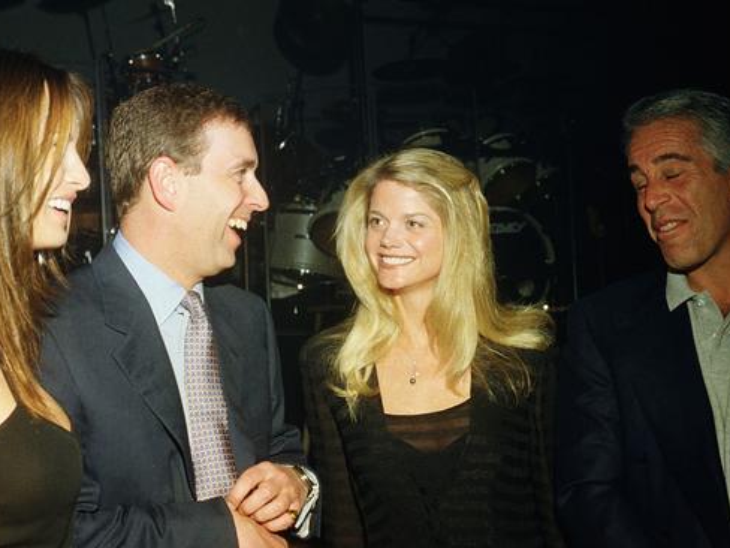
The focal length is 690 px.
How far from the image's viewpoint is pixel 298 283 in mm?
8530

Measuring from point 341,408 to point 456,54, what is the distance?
6.40 metres

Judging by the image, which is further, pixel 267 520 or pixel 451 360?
pixel 451 360

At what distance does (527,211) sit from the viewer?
8.22m

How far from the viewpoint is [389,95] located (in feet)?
27.6

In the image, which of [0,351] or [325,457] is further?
[325,457]

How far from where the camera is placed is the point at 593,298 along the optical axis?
229 cm

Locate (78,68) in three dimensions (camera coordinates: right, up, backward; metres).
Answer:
(-3.17, 2.28, -7.49)

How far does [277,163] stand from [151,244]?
19.0ft

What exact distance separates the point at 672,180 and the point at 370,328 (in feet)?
3.75

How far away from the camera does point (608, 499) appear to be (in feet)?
6.58

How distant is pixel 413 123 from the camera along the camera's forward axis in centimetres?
846

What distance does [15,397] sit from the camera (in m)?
1.42

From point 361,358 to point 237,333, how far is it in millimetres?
460

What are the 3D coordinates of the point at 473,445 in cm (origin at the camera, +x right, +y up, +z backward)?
(35, -55, -225)

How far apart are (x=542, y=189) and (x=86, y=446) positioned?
6894mm

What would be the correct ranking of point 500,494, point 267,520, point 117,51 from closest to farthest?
point 267,520 < point 500,494 < point 117,51

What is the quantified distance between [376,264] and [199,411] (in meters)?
0.92

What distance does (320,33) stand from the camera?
301 inches

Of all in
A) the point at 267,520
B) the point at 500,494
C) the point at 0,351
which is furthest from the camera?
the point at 500,494

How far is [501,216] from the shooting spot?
741 cm

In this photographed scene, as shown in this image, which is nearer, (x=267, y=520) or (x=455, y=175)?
(x=267, y=520)

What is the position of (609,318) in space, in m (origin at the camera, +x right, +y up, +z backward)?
(0.77, -0.14, -2.22)
